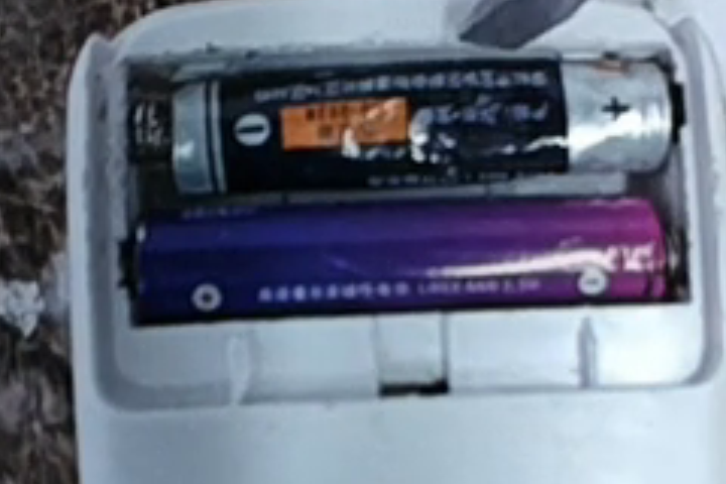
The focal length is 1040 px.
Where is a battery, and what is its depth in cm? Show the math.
Location: (322, 258)
Endpoints: (134, 267), (665, 243)
Size in the image = sqrt((665 - 134)^2 + (267 - 243)^2) = 532 px
True size: about 4.3 cm
Distance = focal length * true size / size in the image = 1040 * 4.3 / 532 = 8.4 cm
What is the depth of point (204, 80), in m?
0.082
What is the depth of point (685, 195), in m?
0.083
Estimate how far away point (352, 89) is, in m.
0.082
